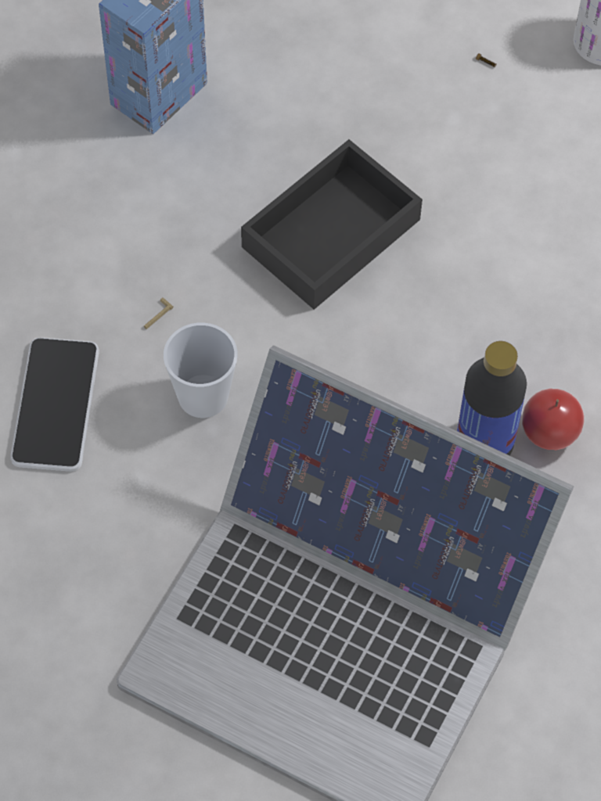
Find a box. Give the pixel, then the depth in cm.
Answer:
(153, 56), 208.9 cm

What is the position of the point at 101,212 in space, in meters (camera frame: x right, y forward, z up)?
(-0.208, 2.145, 0.196)

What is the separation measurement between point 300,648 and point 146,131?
0.617 metres

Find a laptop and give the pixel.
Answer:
(348,589)

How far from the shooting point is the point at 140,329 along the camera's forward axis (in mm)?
2077

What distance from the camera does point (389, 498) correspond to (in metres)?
1.887

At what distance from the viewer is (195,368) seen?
2.038m

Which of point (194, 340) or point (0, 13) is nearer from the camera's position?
point (194, 340)

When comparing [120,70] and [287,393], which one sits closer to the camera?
[287,393]

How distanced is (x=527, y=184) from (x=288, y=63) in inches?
11.68

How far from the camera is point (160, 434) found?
202.0 cm

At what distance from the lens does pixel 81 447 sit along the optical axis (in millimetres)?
2004

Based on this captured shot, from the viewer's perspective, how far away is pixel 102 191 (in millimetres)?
2157

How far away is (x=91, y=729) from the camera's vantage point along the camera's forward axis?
187.4cm

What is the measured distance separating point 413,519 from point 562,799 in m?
0.284

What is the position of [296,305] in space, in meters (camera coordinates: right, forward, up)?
(-0.004, 2.093, 0.097)

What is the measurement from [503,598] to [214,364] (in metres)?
0.377

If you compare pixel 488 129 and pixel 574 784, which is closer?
pixel 574 784

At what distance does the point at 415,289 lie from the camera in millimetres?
2103
